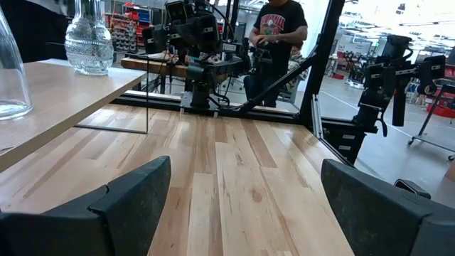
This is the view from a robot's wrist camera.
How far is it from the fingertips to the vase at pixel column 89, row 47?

0.413 meters

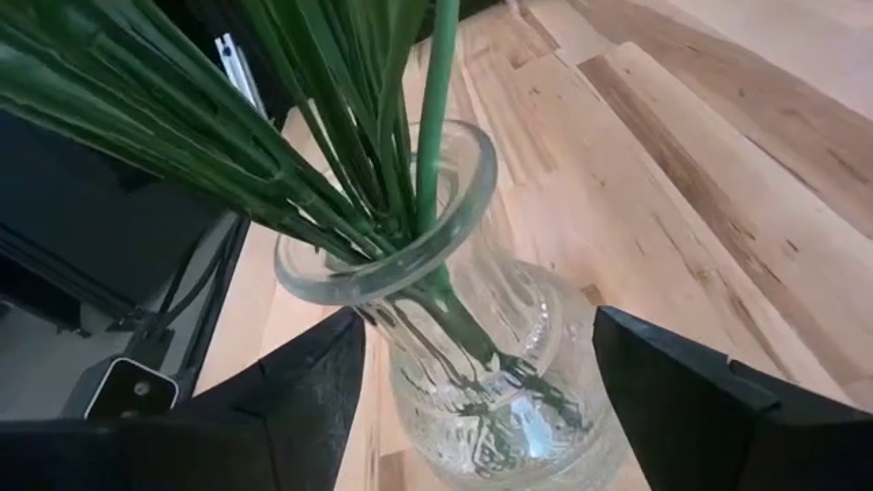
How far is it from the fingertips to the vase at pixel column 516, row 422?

0.064 meters

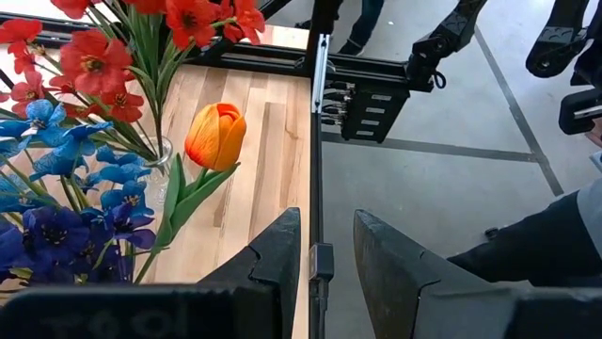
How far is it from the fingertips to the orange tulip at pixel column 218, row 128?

0.102 meters

